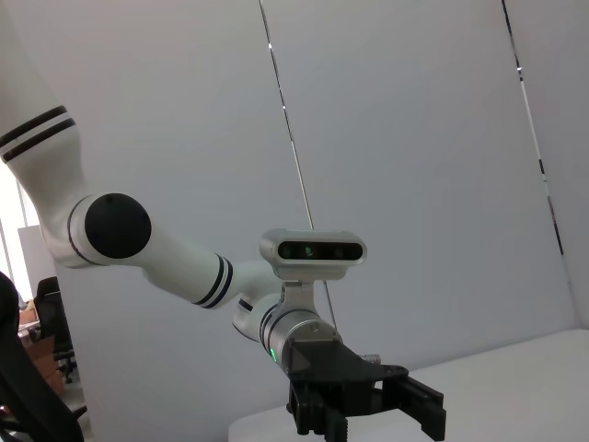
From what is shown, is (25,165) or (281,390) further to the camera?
(281,390)

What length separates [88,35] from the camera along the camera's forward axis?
34.25 inches

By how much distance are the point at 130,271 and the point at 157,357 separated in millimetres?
142

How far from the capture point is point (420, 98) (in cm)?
92.6

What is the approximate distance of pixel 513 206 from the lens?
942mm

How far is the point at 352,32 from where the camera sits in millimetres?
917

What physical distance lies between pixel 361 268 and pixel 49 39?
60.4 cm

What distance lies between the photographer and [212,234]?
2.919 ft

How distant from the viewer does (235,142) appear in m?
0.895

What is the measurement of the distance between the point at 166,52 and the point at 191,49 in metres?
0.040

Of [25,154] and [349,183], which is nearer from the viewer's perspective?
[25,154]

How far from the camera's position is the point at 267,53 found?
2.958ft

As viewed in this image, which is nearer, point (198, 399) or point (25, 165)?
point (25, 165)

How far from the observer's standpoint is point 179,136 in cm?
88.6

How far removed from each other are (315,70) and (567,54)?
0.376 meters

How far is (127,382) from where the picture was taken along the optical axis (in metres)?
0.869

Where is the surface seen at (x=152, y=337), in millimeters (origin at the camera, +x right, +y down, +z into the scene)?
(-232, 180, 876)

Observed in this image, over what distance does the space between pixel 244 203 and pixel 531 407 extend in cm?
49.8

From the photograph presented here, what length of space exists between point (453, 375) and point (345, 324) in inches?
7.14

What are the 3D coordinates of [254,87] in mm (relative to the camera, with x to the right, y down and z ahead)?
(-74, -217, 899)

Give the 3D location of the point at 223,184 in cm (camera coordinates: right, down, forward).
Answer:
(-12.4, -6.1, 89.3)
